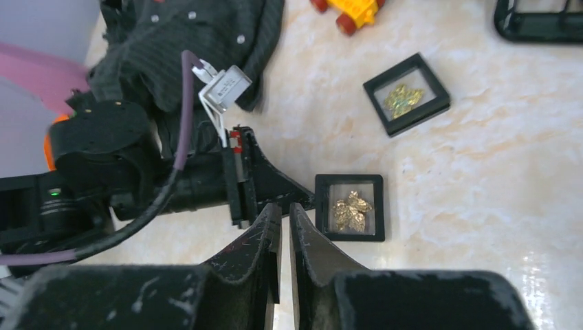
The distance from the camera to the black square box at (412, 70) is 13.3 inches.
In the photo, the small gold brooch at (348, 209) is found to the right of the gripper.
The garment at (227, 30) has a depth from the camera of 17.4 inches.
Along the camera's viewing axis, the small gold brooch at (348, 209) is 13.2 inches out.
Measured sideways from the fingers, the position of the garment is 3.6 inches to the left.
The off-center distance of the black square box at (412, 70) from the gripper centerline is 5.6 inches to the right.
